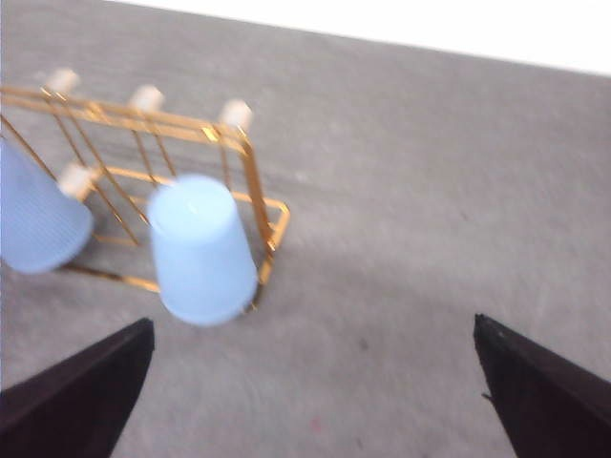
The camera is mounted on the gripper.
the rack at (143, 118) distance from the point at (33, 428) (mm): 263
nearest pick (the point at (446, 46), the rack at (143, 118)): rack at (143, 118)
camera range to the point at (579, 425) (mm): 75
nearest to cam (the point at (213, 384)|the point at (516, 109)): point at (213, 384)
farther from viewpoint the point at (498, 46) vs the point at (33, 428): point at (498, 46)
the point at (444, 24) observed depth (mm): 586
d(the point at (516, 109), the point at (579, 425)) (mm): 546
